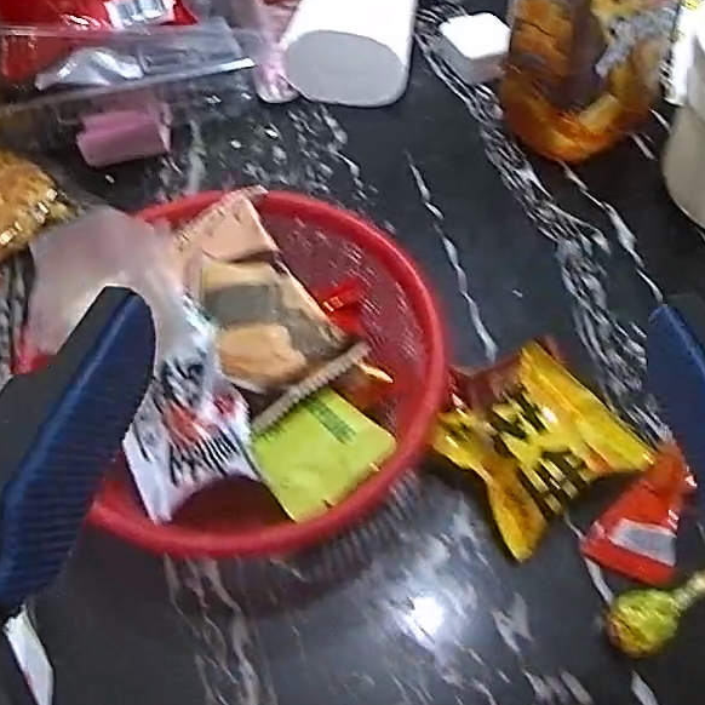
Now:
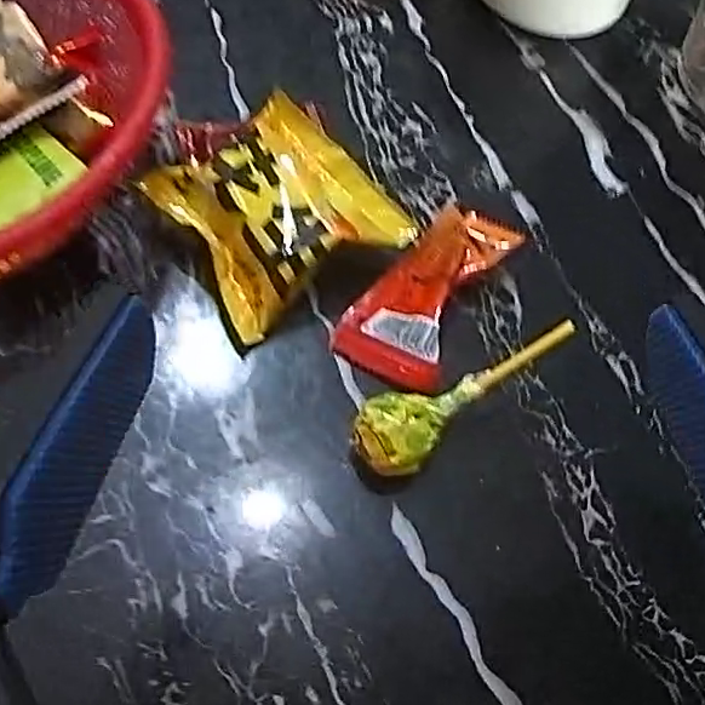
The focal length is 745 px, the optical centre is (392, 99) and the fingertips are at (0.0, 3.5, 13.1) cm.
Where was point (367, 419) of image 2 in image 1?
[621, 616]
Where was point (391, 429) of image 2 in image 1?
[642, 624]
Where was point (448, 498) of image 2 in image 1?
[678, 665]
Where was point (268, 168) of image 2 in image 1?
[534, 418]
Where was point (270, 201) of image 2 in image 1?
[539, 447]
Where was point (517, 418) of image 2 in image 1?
out of view
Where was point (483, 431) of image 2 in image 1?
out of view
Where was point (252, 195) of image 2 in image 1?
[523, 443]
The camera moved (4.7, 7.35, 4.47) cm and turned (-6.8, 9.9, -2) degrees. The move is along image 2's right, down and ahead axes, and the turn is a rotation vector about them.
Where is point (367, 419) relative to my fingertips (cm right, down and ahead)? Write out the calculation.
Same point in image 1: (621, 616)
Lens distortion: too large to triangulate
Depth ≈ 21.0 cm
Right of the camera ≈ -0.7 cm
Down from the camera ≈ 9.6 cm
From the fingertips = (right, down, depth) - fingertips = (-0.7, 9.6, 21.0) - (0.0, 3.5, 13.1) = (-0.7, 6.1, 7.9) cm
Is that point where the fingertips would close? no
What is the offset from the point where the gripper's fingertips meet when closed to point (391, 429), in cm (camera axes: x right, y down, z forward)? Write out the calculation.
Same point in image 1: (642, 624)
Lens distortion: too large to triangulate
Depth ≈ 20.7 cm
Right of the camera ≈ 0.0 cm
Down from the camera ≈ 9.8 cm
From the fingertips = (right, down, depth) - fingertips = (0.0, 9.8, 20.7) - (0.0, 3.5, 13.1) = (0.0, 6.3, 7.6) cm
Is that point where the fingertips would close? no
